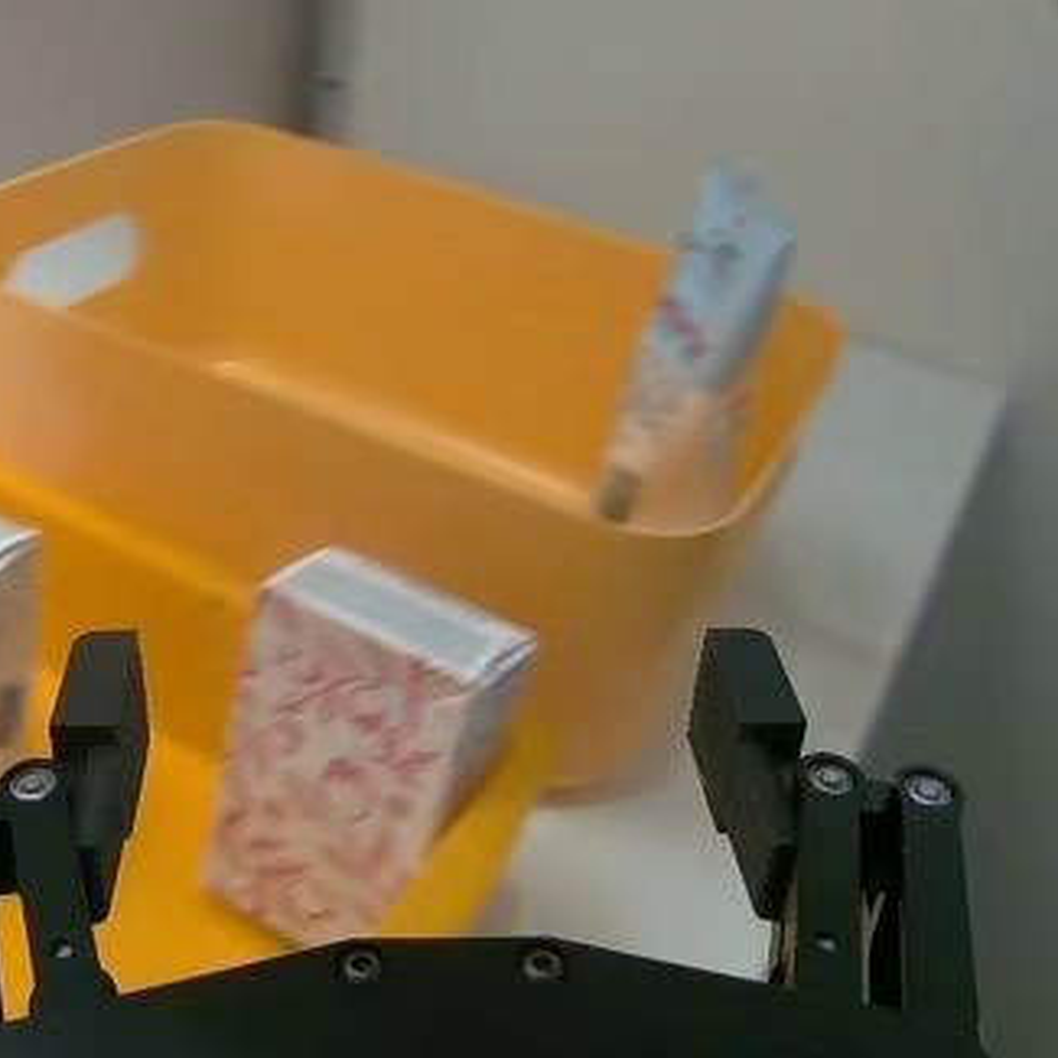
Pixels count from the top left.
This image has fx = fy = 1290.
- 9.7 cm wide hole, one of the boxes pass or not
- Yes.
- Distance of the boxes from the lens in centimetres?
- About 31.0 cm.
